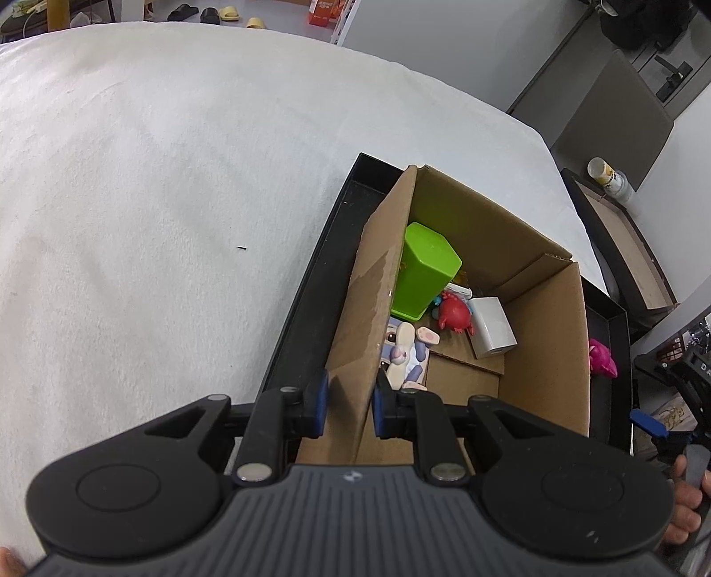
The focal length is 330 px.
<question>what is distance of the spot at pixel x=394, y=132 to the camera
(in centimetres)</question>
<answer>~36.7 cm</answer>
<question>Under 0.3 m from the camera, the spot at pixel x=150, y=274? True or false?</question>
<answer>true</answer>
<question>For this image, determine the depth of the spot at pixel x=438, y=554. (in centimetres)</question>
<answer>~3.6 cm</answer>
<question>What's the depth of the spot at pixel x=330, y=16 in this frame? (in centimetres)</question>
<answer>~142.2 cm</answer>
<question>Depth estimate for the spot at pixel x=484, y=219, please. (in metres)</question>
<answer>~0.204 m</answer>
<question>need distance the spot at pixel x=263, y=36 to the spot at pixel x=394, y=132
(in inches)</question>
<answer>~12.0 in</answer>
